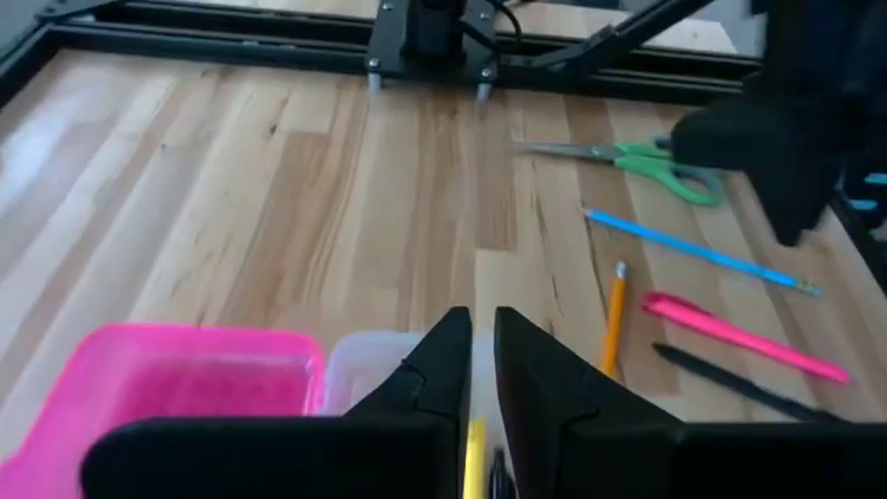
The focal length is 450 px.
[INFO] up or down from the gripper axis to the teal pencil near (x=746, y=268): down
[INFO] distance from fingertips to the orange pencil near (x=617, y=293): 24.6 centimetres
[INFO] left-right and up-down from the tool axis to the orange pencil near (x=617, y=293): right 11.4 centimetres; down 8.4 centimetres
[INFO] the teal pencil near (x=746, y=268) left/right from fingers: right 22.8 centimetres
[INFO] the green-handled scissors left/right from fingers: right 17.3 centimetres
